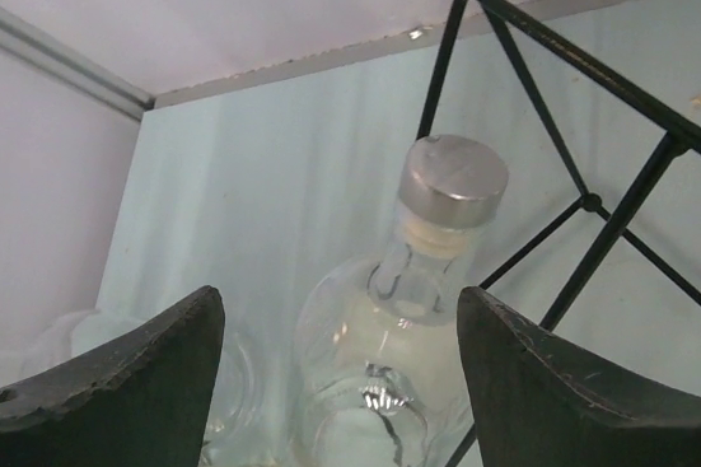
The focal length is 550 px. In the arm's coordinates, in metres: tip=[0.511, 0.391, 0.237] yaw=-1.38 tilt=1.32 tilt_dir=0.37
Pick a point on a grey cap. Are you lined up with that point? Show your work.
Grey cap: at (453, 182)
Where the gripper would land if lowered straight down: (558, 382)
Error right in the image ≈ 0.027 m, ignoring height (the point only appears left of the landing spot because of the viewpoint)
Error up in the image ≈ 0.039 m
Image right, in the arm's axes = (cos(yaw), sin(yaw)) = (cos(-1.38), sin(-1.38)) = (0.190, -0.982)
Image up, in the arm's axes = (-sin(yaw), cos(yaw)) = (0.982, 0.190)
Move = error right × image right + error up × image up = 0.027 × (0.190, -0.982) + 0.039 × (0.982, 0.190) = (0.043, -0.019) m
Target = tip + move = (0.511, 0.391) + (0.043, -0.019) = (0.554, 0.372) m
Distance to move = √(0.043² + (-0.019)²) = 0.047 m
Lined up (within 0.02 m)? 0.047 ≥ 0.02, so no
